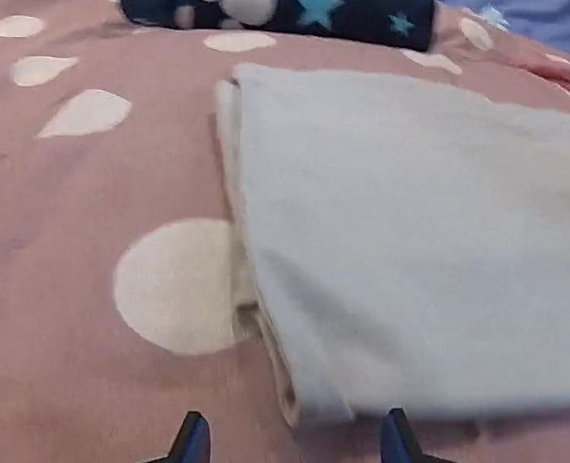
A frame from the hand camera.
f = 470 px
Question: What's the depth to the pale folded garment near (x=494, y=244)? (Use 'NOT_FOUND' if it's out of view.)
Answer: 222 mm

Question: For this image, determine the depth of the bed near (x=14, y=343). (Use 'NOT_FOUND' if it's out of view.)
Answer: 154 mm

